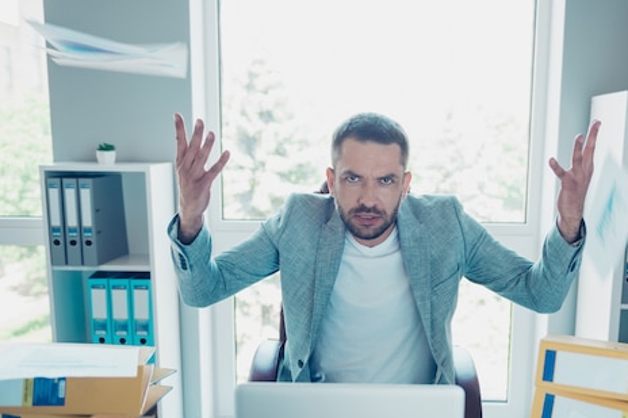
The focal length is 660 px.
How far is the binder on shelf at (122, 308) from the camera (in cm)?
252.9
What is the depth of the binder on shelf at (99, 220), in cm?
252.0
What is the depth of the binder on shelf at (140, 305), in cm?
252.9
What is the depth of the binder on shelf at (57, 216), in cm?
247.7
